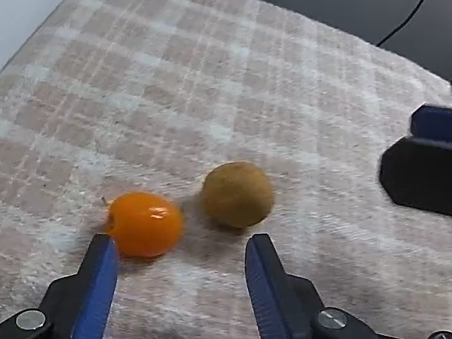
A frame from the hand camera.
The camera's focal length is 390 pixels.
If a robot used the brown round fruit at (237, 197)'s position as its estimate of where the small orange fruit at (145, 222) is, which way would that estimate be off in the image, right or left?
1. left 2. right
2
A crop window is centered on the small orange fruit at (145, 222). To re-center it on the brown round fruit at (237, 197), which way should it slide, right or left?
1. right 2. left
1
